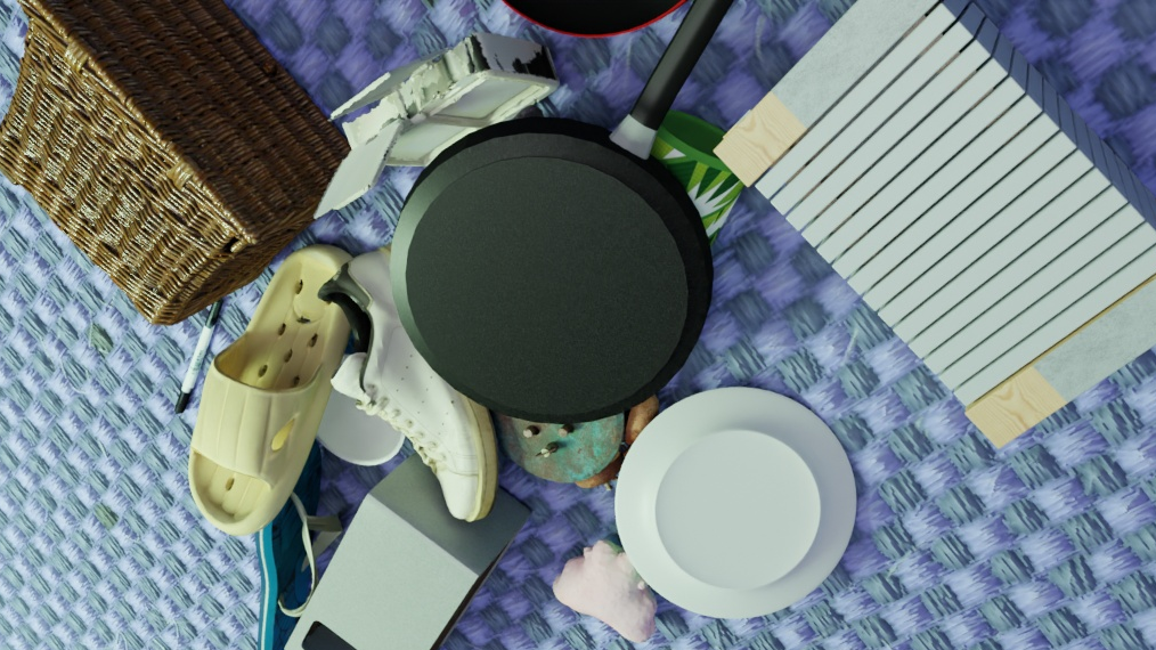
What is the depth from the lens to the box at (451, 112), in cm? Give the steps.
Edge pixels: (319, 203), (559, 82)
Physical size across the line of sight: about 18.7 cm
Apparent size = sqrt((559 - 319)^2 + (203 - 82)^2) = 269 px
Focal length: about 1050 px
Distance = focal length * physical size / apparent size = 1050 * 18.7 / 269 = 73.0 cm
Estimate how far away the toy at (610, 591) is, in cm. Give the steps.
Edge pixels: (560, 573), (655, 629)
Physical size across the line of sight: about 9.8 cm
Apparent size = sqrt((655 - 560)^2 + (629 - 573)^2) = 110 px
Distance = focal length * physical size / apparent size = 1050 * 9.8 / 110 = 93.5 cm
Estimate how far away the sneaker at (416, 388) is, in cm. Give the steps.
Edge pixels: (332, 278), (483, 518)
Physical size across the line of sight: about 23.3 cm
Apparent size = sqrt((483 - 332)^2 + (518 - 278)^2) = 284 px
Distance = focal length * physical size / apparent size = 1050 * 23.3 / 284 = 86.1 cm
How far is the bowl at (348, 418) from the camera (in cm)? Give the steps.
Edge pixels: (345, 356), (394, 456)
Physical size across the line of sight: about 10.1 cm
Apparent size = sqrt((394 - 345)^2 + (456 - 356)^2) = 111 px
Distance = focal length * physical size / apparent size = 1050 * 10.1 / 111 = 95.5 cm
